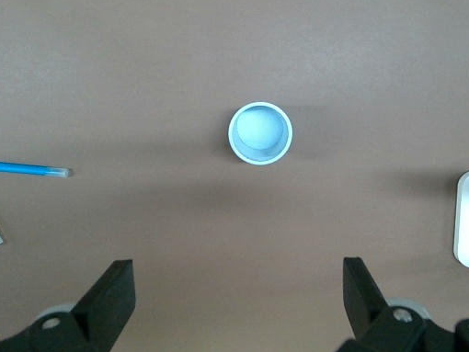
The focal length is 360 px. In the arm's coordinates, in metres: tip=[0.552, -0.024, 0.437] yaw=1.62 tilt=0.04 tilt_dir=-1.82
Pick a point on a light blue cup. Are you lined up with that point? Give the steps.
Light blue cup: pixel (261, 130)
Going straight down, the gripper lands at: (263, 145)
Gap right in the picture ≈ -0.003 m
Gap up in the picture ≈ 0.026 m
Picture right, in the arm's axes = (cos(yaw), sin(yaw)) = (cos(1.62), sin(1.62)) = (-0.049, 0.999)
Picture up, in the arm's axes = (-sin(yaw), cos(yaw)) = (-0.999, -0.049)
Move = gap right · picture right + gap up · picture up = -0.003 · (-0.049, 0.999) + 0.026 · (-0.999, -0.049) = (-0.026, -0.004) m
New position = tip + move = (0.552, -0.024) + (-0.026, -0.004) = (0.526, -0.028) m
Length of the move = √((-0.026)² + (-0.004)²) = 0.026 m
Lined up (within 0.02 m)? 0.026 ≥ 0.02, so no
